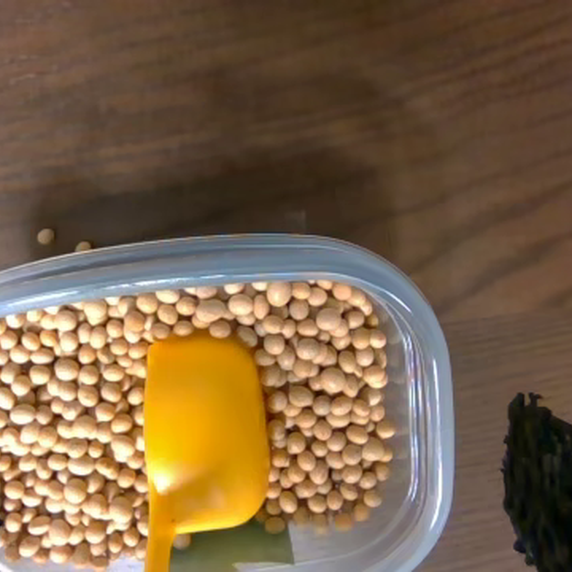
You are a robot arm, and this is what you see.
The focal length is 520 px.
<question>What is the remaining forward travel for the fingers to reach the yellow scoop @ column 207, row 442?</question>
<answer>1.8 inches</answer>
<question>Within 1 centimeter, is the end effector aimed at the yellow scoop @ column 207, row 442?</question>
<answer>no</answer>
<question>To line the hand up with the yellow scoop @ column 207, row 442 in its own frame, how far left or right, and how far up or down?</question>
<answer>left 0.3 inches, then down 1.3 inches</answer>
